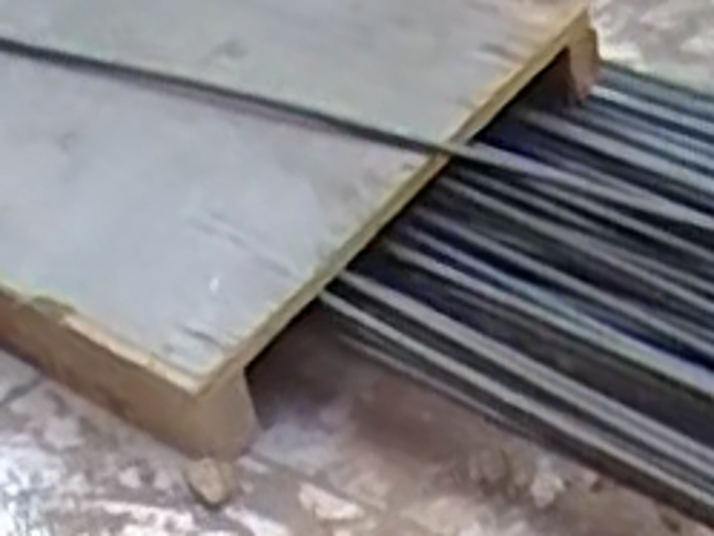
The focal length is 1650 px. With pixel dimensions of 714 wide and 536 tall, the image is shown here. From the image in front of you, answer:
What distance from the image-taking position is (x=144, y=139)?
3.517ft

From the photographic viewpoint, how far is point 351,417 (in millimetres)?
1025

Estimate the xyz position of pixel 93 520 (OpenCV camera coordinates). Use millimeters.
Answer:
(-149, 142, 914)

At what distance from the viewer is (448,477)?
96.7cm

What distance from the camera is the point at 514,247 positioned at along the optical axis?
1.041 meters

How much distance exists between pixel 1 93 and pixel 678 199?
1.548 ft

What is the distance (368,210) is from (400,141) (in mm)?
64

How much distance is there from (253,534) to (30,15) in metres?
0.498

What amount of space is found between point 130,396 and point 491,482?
21.9cm

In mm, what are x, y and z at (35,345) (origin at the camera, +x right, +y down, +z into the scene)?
(-201, 48, 1018)

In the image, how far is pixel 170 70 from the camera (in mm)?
1145

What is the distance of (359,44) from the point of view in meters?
1.140

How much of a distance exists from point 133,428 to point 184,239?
0.394ft

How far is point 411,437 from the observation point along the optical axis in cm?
100.5

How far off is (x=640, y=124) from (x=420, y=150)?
0.202 meters

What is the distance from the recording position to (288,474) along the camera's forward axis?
0.966 metres

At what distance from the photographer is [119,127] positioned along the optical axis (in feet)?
3.564

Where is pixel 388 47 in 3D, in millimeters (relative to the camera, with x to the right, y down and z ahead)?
(21, -149, 1126)
